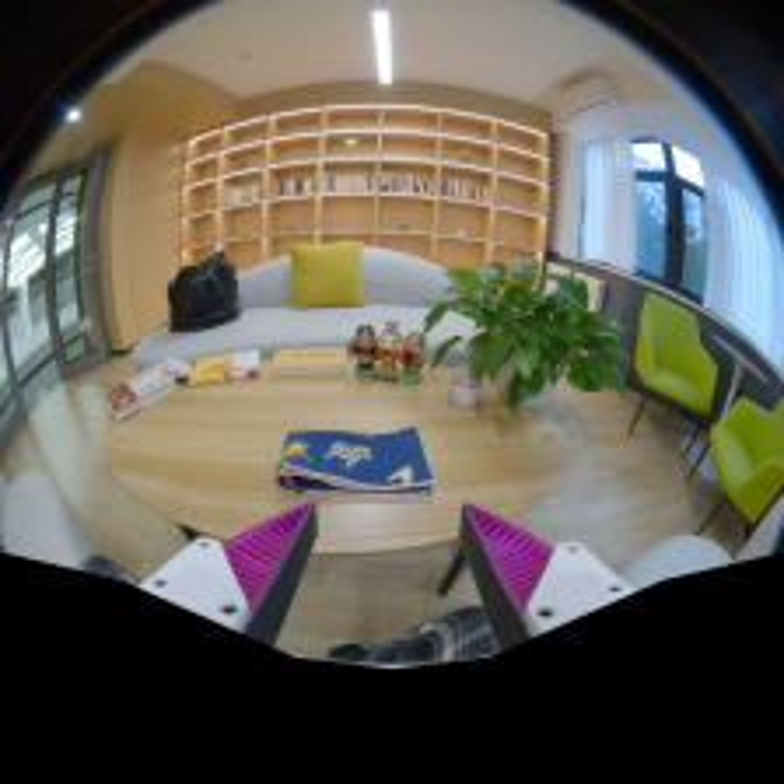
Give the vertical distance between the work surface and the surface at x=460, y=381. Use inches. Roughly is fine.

around 2 inches

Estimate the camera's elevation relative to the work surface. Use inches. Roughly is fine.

around 14 inches

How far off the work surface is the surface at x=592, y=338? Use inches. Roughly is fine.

around 9 inches

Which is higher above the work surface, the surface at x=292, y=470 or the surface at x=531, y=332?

the surface at x=531, y=332

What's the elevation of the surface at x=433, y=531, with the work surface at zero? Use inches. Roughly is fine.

around 0 inches

